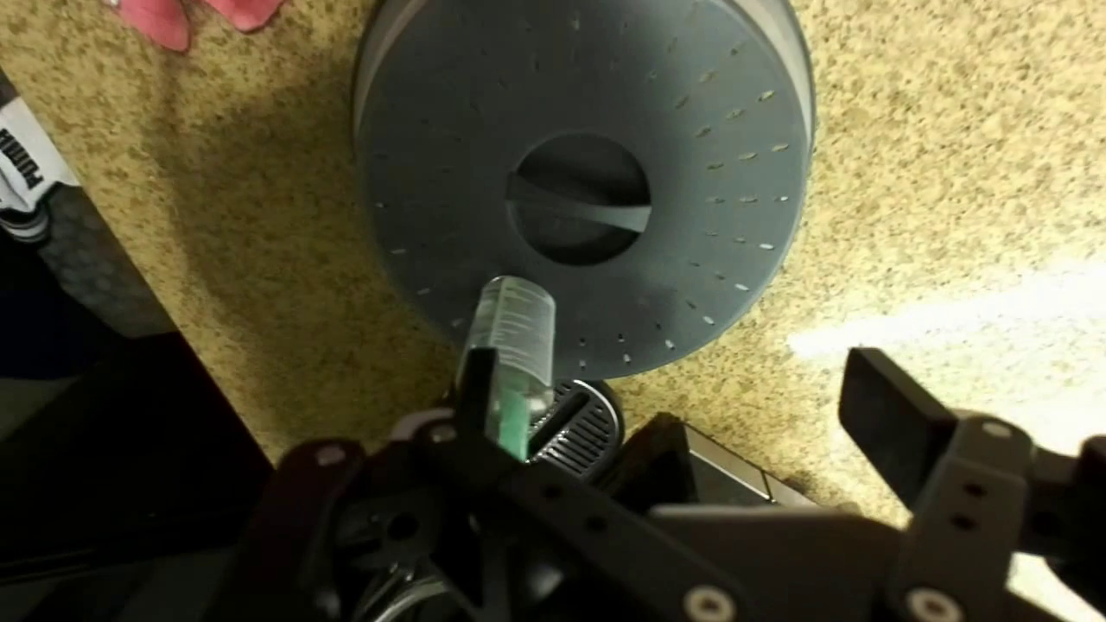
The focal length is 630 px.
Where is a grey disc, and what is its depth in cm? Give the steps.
Position in the image: (585, 130)
Edge pixels: (359, 188), (804, 188)
Size in the image = 804 - 359 = 445 px
Real size ≈ 20.6 cm
Distance = focal length · real size / size in the image = 630 · 20.6 / 445 = 29.2 cm
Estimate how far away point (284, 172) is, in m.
0.381
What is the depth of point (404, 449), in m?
0.116
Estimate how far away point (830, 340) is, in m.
0.426
